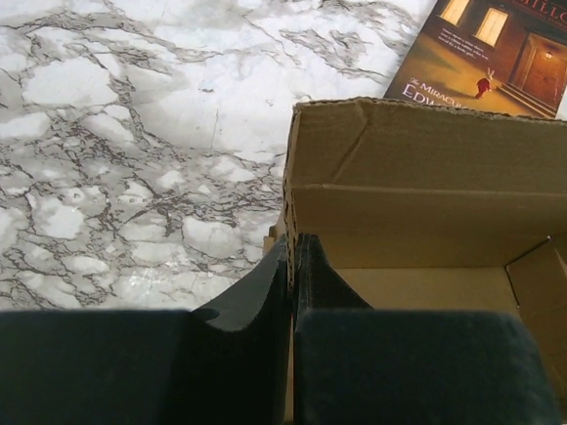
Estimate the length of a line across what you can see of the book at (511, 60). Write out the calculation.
Real size ≈ 12.6 cm
Opposite edges: (426, 22), (565, 85)
Size in the image = √((565 − 426)² + (85 − 22)²) = 153 px
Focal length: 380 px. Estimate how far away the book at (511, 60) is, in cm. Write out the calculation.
Distance from the camera = focal length × real size / size in the image = 380 × 12.6 / 153 = 31.3 cm
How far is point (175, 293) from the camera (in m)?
0.238
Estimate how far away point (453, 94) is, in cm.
29.8
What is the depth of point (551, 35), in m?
0.330
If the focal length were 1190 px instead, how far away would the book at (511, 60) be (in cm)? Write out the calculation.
Distance from the camera = focal length × real size / size in the image = 1190 × 12.6 / 153 = 98.0 cm
